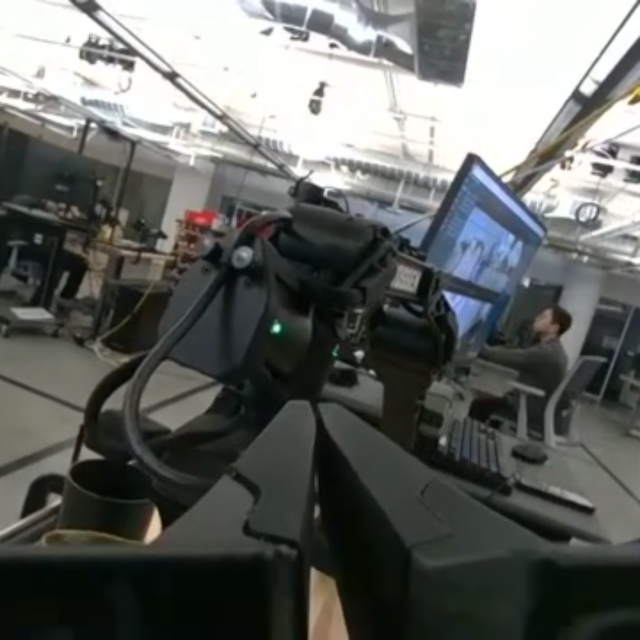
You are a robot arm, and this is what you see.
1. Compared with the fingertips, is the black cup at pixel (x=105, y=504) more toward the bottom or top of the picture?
bottom
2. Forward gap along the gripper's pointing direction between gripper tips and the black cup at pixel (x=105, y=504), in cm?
around 26.0cm
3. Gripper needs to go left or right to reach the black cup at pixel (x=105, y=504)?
left
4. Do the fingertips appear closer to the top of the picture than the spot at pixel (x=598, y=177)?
no
